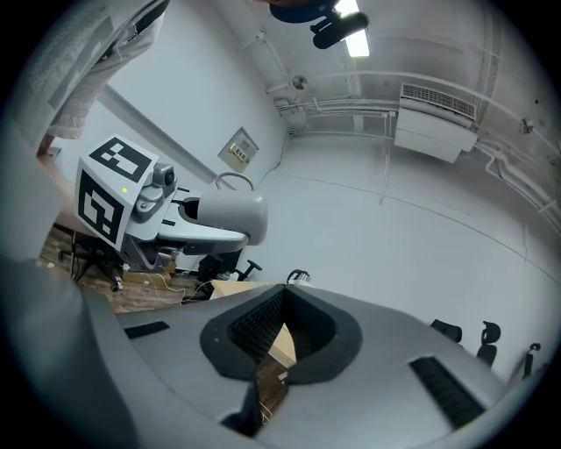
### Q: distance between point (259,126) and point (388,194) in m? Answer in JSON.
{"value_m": 2.03}

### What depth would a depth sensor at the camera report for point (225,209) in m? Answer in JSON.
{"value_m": 0.14}

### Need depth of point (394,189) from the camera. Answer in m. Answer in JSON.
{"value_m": 1.27}

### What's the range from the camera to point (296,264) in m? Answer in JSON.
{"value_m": 1.49}

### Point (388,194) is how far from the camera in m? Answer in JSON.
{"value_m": 1.30}

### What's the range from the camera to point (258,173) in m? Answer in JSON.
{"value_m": 2.08}

